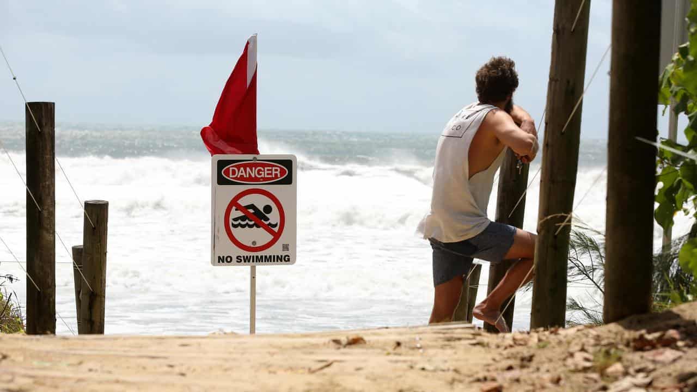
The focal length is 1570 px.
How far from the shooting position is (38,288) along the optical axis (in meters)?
11.2

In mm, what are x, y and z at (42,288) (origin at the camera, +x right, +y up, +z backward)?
(-2186, -663, -11195)

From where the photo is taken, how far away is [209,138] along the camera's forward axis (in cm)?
1194

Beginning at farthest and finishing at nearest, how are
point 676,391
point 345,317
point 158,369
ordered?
point 345,317 → point 158,369 → point 676,391

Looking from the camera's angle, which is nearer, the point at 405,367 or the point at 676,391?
the point at 676,391

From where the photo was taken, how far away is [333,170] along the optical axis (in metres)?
60.6

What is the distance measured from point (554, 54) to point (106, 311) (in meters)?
12.4

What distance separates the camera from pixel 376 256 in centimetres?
2898

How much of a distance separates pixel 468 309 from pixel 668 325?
6.76m

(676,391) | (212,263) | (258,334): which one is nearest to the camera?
(676,391)

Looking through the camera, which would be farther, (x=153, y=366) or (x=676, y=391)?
(x=153, y=366)

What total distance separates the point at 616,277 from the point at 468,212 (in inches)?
81.2

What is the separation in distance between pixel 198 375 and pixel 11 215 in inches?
1318

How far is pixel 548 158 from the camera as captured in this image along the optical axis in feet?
24.8

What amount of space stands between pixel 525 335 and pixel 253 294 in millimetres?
3822

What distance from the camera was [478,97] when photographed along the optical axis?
28.6 feet

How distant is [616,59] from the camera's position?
20.8 feet

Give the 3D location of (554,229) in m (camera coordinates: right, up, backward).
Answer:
(1.00, -0.16, -7.61)

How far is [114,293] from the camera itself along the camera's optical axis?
21672 millimetres

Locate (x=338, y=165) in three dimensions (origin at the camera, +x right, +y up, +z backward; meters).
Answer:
(-0.42, 1.27, -65.81)

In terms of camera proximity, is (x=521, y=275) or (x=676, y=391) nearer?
(x=676, y=391)

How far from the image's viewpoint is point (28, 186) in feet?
36.5

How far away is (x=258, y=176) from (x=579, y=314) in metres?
3.25
